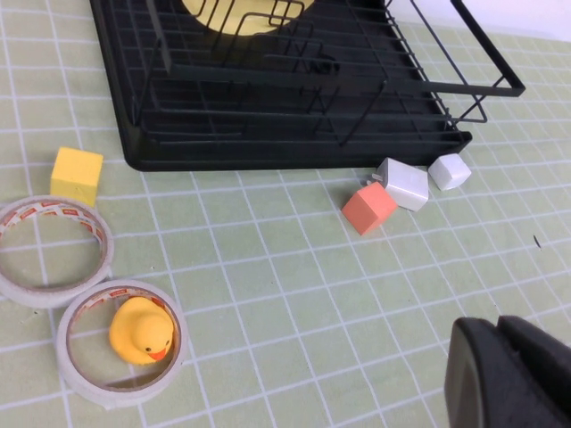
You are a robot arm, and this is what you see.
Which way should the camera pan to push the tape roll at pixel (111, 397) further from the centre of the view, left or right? right
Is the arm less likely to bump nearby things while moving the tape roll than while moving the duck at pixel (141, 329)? no
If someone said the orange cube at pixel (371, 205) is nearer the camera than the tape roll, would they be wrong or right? wrong
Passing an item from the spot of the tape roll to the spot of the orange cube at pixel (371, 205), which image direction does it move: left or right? right
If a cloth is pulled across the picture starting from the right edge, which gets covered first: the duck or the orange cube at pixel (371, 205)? the orange cube
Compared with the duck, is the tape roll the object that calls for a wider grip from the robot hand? yes
